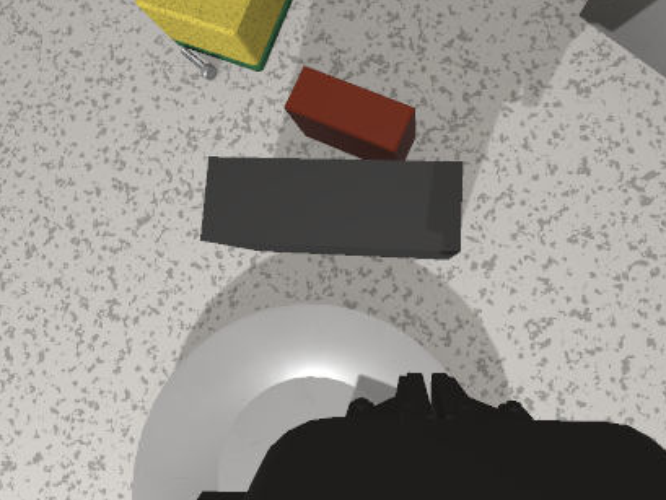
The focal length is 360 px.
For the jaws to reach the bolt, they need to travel 0.12 m to the left, 0.16 m up and 0.10 m forward.
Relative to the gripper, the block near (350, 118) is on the left.
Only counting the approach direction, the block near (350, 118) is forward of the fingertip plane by 0.05 m.
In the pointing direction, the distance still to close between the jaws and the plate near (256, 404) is 0.07 m.
